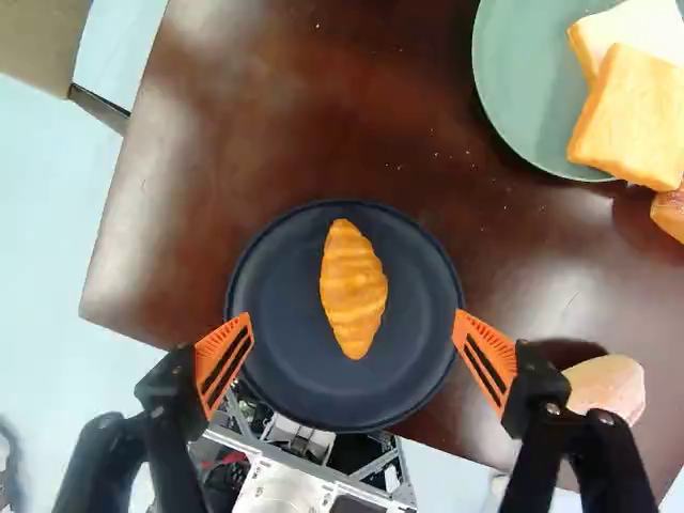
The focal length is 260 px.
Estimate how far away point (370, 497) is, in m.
0.541
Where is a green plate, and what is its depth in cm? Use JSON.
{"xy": [524, 96], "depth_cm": 25.9}
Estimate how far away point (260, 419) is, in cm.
68.1
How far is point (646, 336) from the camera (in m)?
0.290
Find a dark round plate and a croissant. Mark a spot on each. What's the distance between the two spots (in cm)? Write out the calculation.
Dark round plate: pixel (283, 369), depth ≈ 29.1 cm
Croissant: pixel (353, 289), depth ≈ 23.4 cm
Gap in the image plane ≈ 12.4 cm
Depth gap = 29.1 - 23.4 = 5.7 cm
Total distance = sqrt(gap in the image plane^2 + depth gap^2) = sqrt(12.4^2 + 5.7^2) = 13.6 cm
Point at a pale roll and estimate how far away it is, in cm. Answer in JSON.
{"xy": [610, 386], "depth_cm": 23.9}
